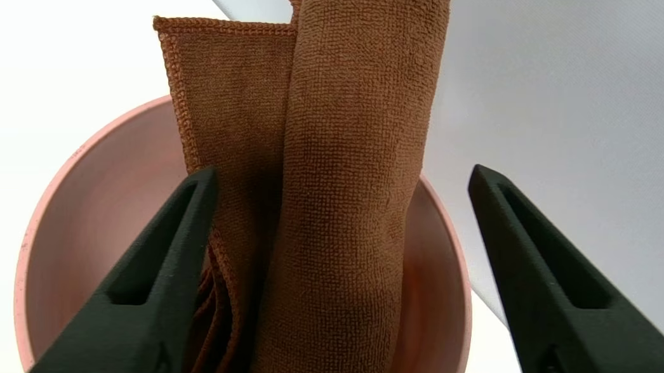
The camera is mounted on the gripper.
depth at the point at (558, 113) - 17.4 cm.
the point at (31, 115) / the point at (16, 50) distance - 5.3 cm.
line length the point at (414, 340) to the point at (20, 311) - 13.1 cm.
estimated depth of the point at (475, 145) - 21.0 cm.
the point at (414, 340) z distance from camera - 15.8 cm.
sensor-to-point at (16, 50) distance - 24.1 cm.
